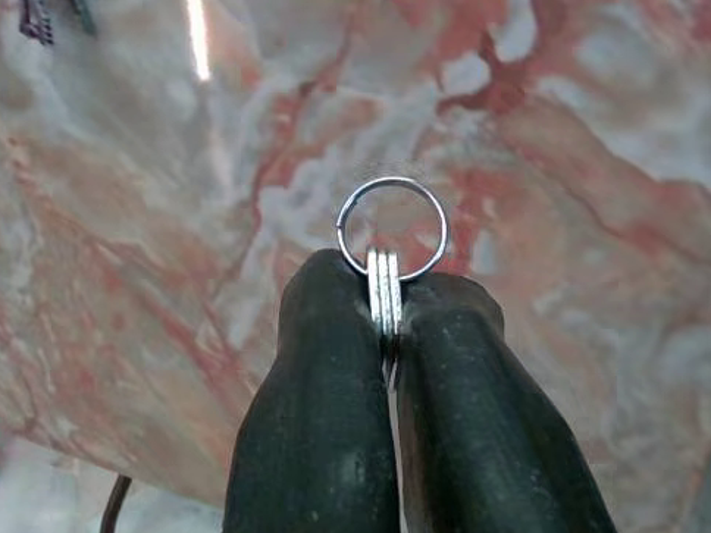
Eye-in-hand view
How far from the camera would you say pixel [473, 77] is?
30.9 centimetres
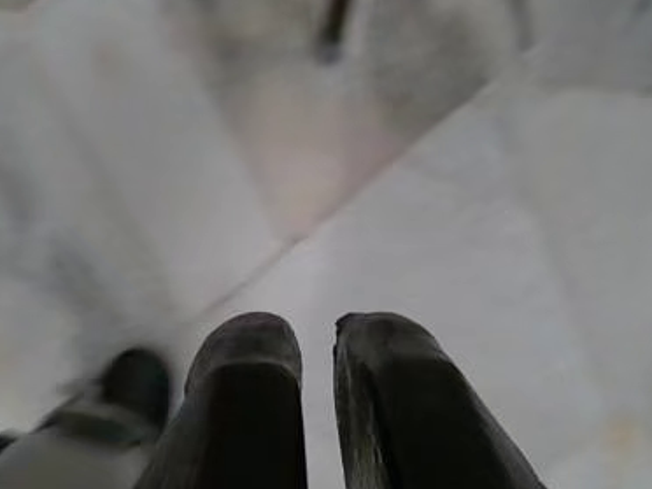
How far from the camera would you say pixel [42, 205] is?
62.1 centimetres
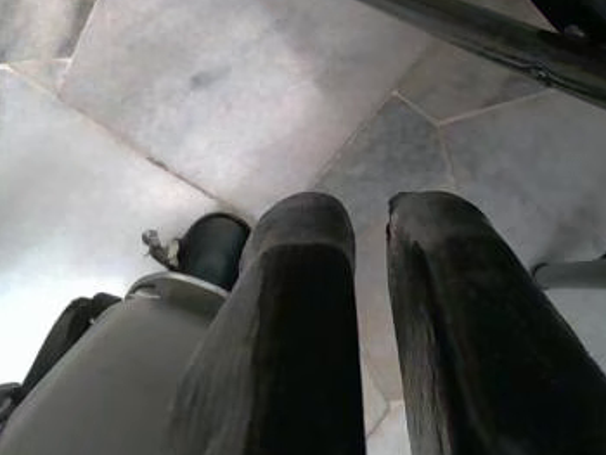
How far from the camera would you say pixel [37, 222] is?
64.6 centimetres
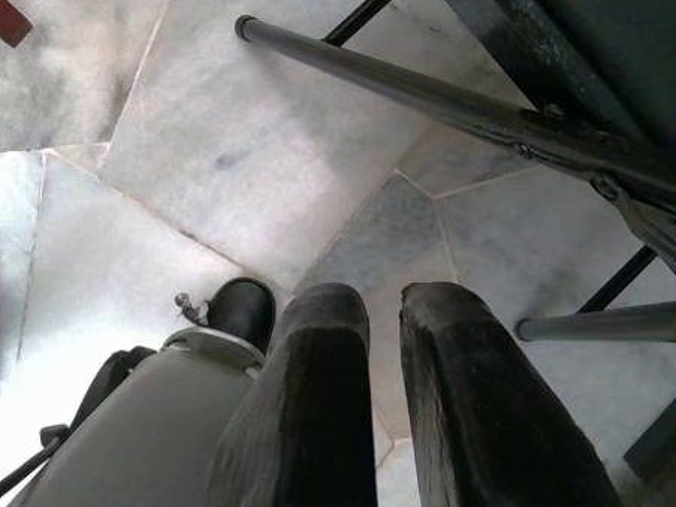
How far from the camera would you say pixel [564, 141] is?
25.1 centimetres
